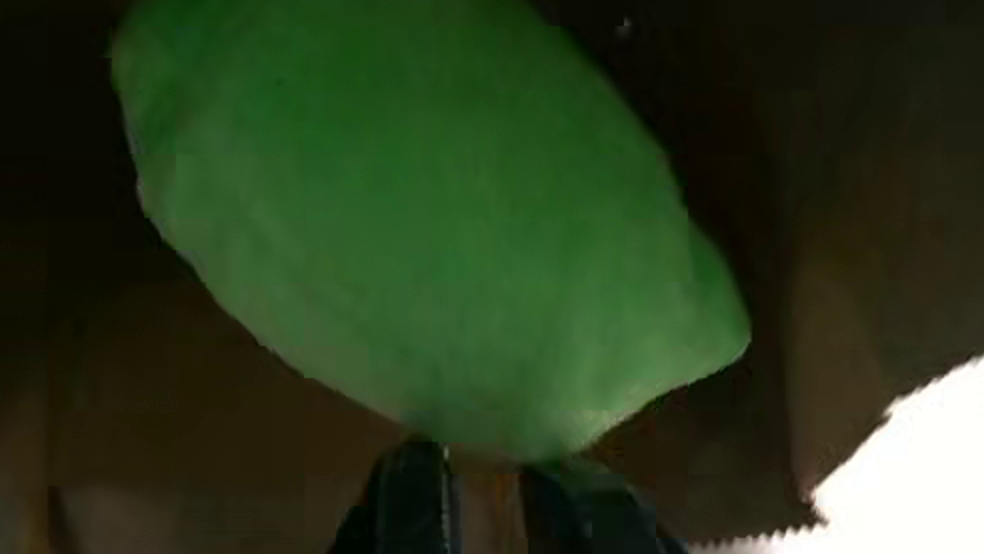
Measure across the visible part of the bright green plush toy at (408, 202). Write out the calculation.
Real span ≈ 5.9 cm
Opposite edges: (255, 336), (583, 52)
Span in the image = √((583 − 255)² + (336 − 52)²) = 434 px
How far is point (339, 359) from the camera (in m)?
0.096
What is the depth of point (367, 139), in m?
0.089
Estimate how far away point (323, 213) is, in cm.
9.0
